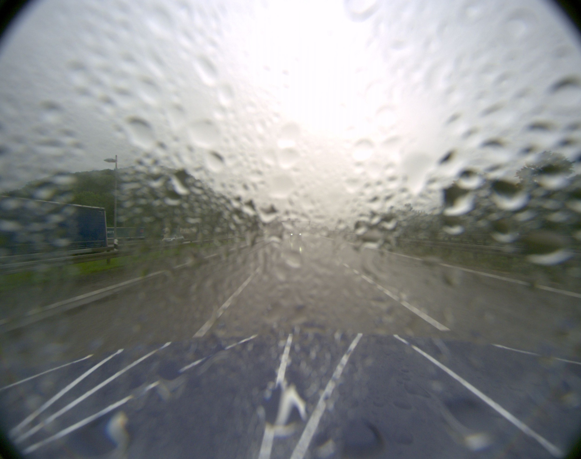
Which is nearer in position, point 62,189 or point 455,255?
point 455,255

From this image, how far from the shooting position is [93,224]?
1552cm

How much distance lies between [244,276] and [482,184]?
45454 mm

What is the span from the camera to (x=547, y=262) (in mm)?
5747

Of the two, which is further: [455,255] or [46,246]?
[46,246]

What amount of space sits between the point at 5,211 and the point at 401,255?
21.5 meters

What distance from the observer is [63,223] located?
1347 centimetres

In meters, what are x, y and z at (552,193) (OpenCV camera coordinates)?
(32.13, -4.66, 25.16)

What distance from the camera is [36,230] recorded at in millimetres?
12045

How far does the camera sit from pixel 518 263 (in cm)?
738

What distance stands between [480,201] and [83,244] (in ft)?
166

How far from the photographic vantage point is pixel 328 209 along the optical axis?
3085mm

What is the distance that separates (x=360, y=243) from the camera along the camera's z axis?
20.9m

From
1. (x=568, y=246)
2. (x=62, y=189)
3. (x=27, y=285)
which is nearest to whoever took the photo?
(x=568, y=246)

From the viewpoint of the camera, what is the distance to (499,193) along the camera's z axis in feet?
110

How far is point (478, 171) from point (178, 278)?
153ft

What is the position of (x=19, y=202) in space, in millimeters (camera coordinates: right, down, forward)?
(-15237, -1653, 11405)

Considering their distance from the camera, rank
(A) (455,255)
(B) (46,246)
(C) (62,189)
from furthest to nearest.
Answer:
(C) (62,189)
(B) (46,246)
(A) (455,255)

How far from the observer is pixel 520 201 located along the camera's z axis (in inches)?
1144

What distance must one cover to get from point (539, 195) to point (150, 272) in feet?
134

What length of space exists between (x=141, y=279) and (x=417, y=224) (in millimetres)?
86152

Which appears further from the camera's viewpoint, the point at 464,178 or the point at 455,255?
the point at 464,178

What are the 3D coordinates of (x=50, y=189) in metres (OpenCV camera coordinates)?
(-91.32, -16.05, 77.30)
